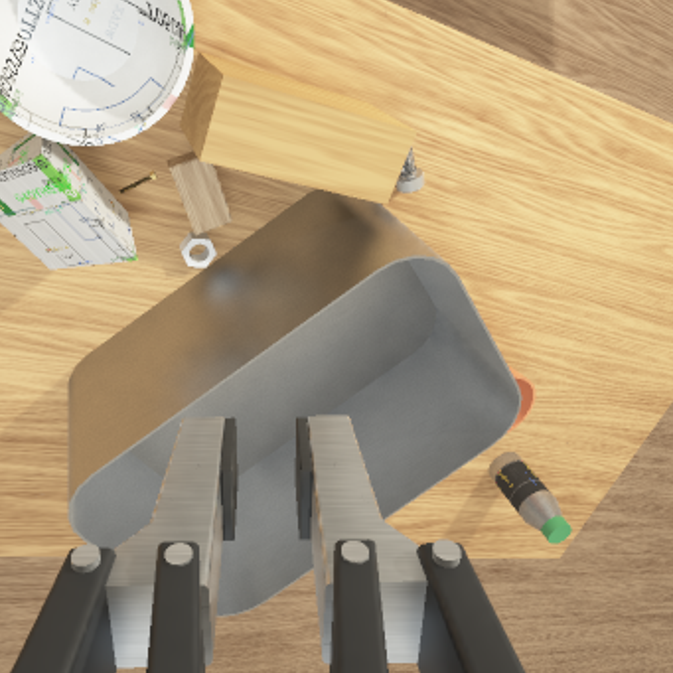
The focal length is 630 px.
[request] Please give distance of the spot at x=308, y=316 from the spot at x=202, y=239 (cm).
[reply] 13.7 cm
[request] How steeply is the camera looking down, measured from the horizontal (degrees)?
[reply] 50 deg
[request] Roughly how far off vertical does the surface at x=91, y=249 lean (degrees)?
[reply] 42 deg
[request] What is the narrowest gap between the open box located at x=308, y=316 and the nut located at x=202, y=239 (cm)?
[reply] 0.8 cm
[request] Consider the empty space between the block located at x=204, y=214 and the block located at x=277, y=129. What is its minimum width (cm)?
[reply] 1.0 cm
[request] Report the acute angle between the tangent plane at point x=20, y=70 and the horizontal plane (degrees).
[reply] 58 deg
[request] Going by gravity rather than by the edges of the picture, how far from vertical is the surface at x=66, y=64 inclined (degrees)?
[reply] 89 deg
